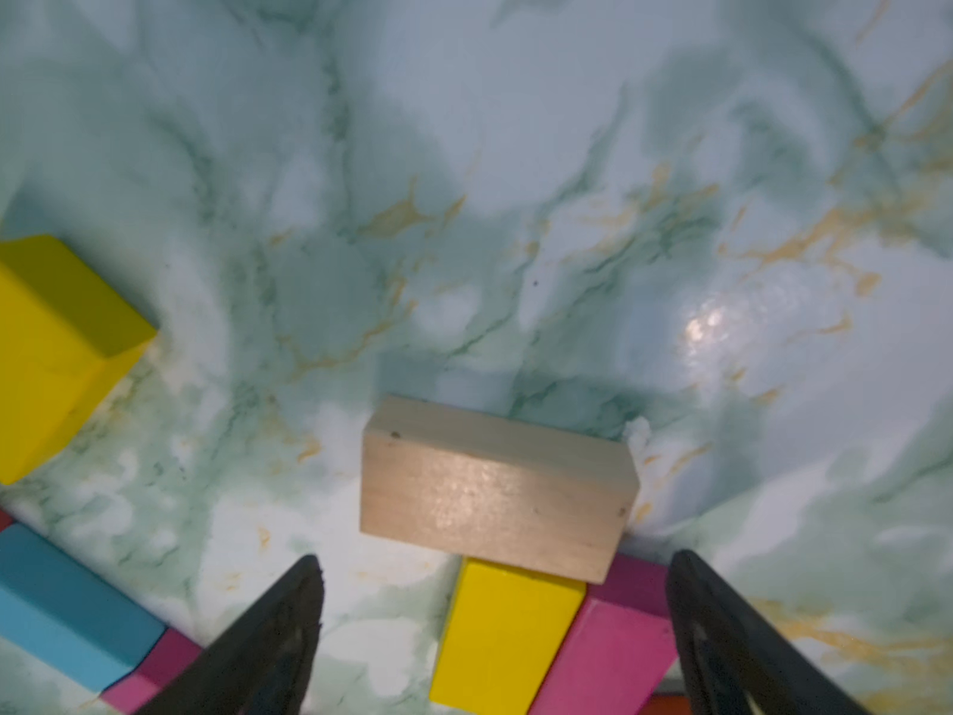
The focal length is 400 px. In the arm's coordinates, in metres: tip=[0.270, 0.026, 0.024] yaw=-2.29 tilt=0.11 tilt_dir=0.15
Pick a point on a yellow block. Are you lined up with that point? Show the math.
Yellow block: at (509, 631)
Where the gripper would land: (487, 569)
Gap right in the image ≈ 0.006 m
Gap up in the image ≈ -0.020 m
Image right, in the arm's axes = (cos(yaw), sin(yaw)) = (cos(-2.29), sin(-2.29)) = (-0.659, -0.752)
Image up, in the arm's axes = (-sin(yaw), cos(yaw)) = (0.752, -0.659)
Move = gap right × image right + gap up × image up = 0.006 × (-0.659, -0.752) + (-0.020) × (0.752, -0.659) = (-0.019, 0.009) m
Goal = tip + move = (0.270, 0.026) + (-0.019, 0.009) = (0.251, 0.035) m
Distance to move = √((-0.019)² + 0.009²) = 0.021 m
Lined up (within 0.02 m)? 0.021 ≥ 0.02, so no
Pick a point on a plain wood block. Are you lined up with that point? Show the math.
Plain wood block: at (498, 488)
Where the gripper would land: (487, 569)
Gap right in the image ≈ 0.002 m
Gap up in the image ≈ 0.024 m
Image right, in the arm's axes = (cos(yaw), sin(yaw)) = (cos(-2.29), sin(-2.29)) = (-0.659, -0.752)
Image up, in the arm's axes = (-sin(yaw), cos(yaw)) = (0.752, -0.659)
Move = gap right × image right + gap up × image up = 0.002 × (-0.659, -0.752) + 0.024 × (0.752, -0.659) = (0.017, -0.017) m
Goal = tip + move = (0.270, 0.026) + (0.017, -0.017) = (0.287, 0.009) m
Distance to move = √(0.017² + (-0.017)²) = 0.024 m
Lined up (within 0.02 m)? 0.024 ≥ 0.02, so no
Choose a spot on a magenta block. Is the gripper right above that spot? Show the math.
Magenta block: at (610, 649)
Where the gripper would land: (487, 569)
Gap right in the image ≈ 0.032 m
Gap up in the image ≈ -0.023 m
Image right, in the arm's axes = (cos(yaw), sin(yaw)) = (cos(-2.29), sin(-2.29)) = (-0.659, -0.752)
Image up, in the arm's axes = (-sin(yaw), cos(yaw)) = (0.752, -0.659)
Move = gap right × image right + gap up × image up = 0.032 × (-0.659, -0.752) + (-0.023) × (0.752, -0.659) = (-0.038, -0.009) m
Goal = tip + move = (0.270, 0.026) + (-0.038, -0.009) = (0.232, 0.017) m
Distance to move = √((-0.038)² + (-0.009)²) = 0.039 m
Lined up (within 0.02 m)? 0.039 ≥ 0.02, so no
